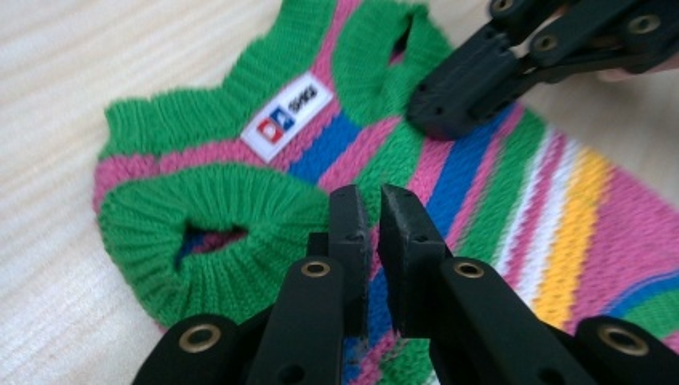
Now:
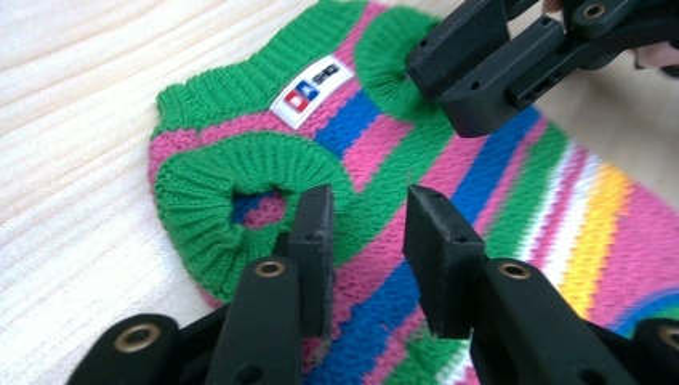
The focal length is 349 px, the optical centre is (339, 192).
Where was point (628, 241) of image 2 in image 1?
[609, 230]
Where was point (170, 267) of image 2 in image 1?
[127, 303]
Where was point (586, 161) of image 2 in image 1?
[565, 148]
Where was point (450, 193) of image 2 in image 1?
[426, 197]
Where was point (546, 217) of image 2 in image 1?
[525, 213]
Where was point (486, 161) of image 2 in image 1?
[459, 158]
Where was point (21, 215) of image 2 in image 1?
out of view
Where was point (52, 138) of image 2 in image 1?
out of view
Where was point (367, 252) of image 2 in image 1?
hidden
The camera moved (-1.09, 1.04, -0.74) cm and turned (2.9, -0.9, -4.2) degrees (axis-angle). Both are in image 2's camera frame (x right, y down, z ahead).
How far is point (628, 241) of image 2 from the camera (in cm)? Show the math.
Same point in image 1: (609, 230)
Lens distortion: small
Without the rotation = (609, 230) rotated by (-2.9, 0.9, 4.2) degrees = (616, 269)
Shift in y = 269 - 241 = 28 px
Pixels from centre = 269 - 192 = 77 px
Depth = (focal length * move down - pixels from centre * move ahead) / shift = (349 * 1.04 - 77 * (-0.74)) / 28 = (362.96 - (-56.98)) / 28 = 419.94 / 28 = 15.0 cm
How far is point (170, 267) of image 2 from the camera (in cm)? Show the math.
Same point in image 1: (127, 303)
Lens distortion: small
Without the rotation = (127, 303) rotated by (-2.9, 0.9, 4.2) degrees = (123, 306)
Shift in x = 123 - 170 = -47 px
Pixels from centre = 123 - 339 = -216 px
Depth = (focal length * move right - pixels from centre * move ahead) / shift = (349 * (-1.09) - (-216) * (-0.74)) / (-47) = (-380.41 - 159.84) / (-47) = -540.25 / (-47) = 11.5 cm
